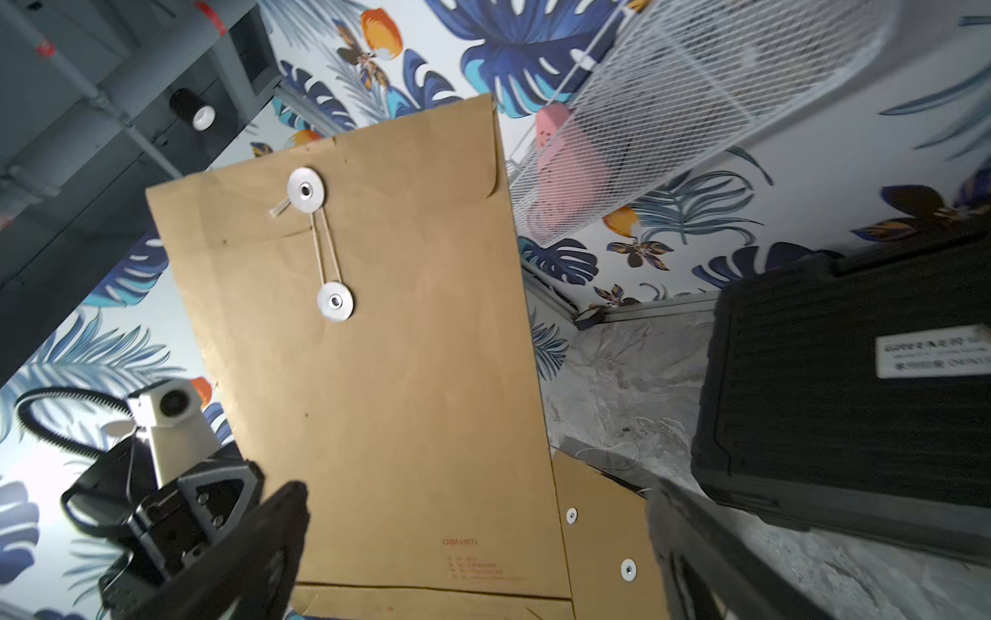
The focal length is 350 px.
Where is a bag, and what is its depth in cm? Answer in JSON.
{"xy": [386, 348], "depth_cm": 21.8}
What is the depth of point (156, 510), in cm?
27.3
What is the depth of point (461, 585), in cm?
24.8
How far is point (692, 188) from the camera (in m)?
0.49
